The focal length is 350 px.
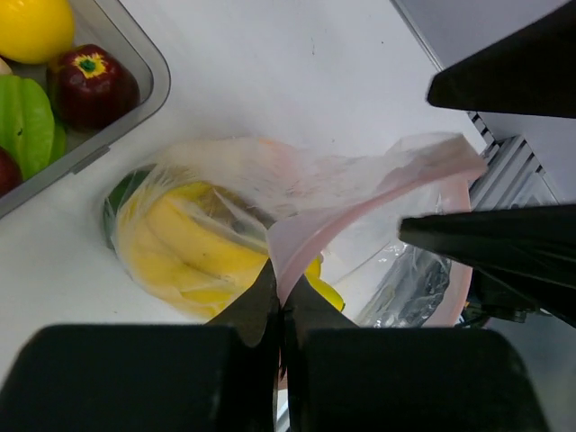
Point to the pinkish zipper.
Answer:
(360,204)

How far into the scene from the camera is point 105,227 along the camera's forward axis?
0.355 metres

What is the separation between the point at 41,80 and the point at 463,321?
61.4 centimetres

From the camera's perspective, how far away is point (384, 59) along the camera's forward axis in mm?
523

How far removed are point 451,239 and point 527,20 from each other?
578mm

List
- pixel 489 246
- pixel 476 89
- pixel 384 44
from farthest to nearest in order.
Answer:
pixel 384 44
pixel 476 89
pixel 489 246

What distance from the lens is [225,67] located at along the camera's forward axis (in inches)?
16.65

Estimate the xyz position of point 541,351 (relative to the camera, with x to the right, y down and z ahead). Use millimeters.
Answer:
(435, 228, 598)

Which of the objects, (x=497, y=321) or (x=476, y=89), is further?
(x=497, y=321)

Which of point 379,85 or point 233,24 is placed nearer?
point 233,24

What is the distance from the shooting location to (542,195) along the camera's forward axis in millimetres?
641

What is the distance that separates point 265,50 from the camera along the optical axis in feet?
1.462

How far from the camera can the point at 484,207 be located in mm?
579

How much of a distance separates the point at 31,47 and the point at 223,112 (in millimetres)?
187

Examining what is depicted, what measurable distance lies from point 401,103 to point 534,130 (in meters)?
0.275

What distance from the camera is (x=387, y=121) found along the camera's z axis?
51.4cm

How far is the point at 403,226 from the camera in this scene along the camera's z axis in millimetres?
118

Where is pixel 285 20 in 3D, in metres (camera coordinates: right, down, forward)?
(-0.005, -0.264, 0.462)
